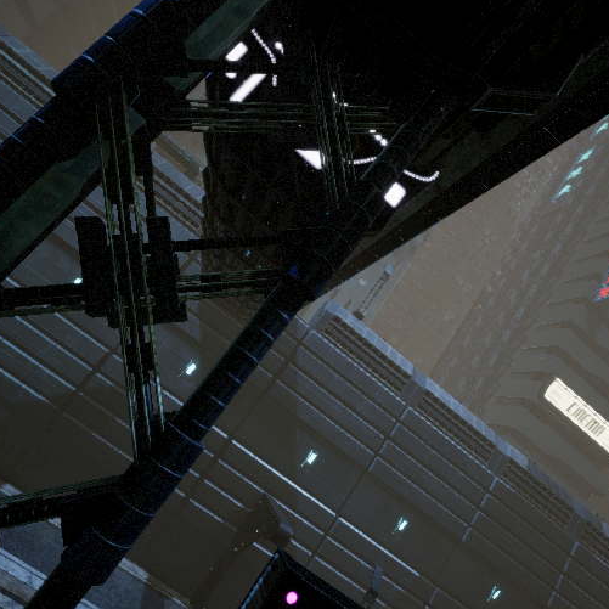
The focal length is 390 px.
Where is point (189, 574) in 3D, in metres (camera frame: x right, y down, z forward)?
(-4.69, 10.97, 14.74)

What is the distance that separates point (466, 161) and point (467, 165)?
79 mm

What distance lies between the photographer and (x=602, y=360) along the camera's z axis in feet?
122

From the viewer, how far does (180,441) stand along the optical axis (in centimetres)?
312

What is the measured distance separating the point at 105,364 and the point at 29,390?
9.16ft

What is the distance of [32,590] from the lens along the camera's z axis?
9.74 metres

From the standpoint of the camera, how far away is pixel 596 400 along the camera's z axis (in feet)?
119

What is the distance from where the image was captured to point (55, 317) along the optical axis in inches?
593

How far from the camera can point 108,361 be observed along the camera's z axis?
15271 mm

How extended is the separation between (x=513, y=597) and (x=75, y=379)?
2283 cm

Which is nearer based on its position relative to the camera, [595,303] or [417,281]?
[595,303]

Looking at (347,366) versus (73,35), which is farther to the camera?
(73,35)

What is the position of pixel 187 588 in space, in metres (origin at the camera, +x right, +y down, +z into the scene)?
(-4.72, 11.51, 14.63)

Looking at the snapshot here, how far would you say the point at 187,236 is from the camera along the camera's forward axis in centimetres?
1705

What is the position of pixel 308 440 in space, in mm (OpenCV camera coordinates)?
(147, 6190, 17033)

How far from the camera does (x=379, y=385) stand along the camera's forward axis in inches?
717

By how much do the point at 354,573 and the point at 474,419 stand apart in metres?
9.72

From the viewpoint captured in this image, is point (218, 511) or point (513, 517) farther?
point (513, 517)

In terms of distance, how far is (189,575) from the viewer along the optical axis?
48.3 feet

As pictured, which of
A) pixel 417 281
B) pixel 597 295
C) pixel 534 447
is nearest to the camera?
pixel 534 447

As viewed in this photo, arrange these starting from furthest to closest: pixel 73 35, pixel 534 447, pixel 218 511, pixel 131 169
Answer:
pixel 73 35
pixel 534 447
pixel 218 511
pixel 131 169

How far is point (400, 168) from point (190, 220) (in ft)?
48.7

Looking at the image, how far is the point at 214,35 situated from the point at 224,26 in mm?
189
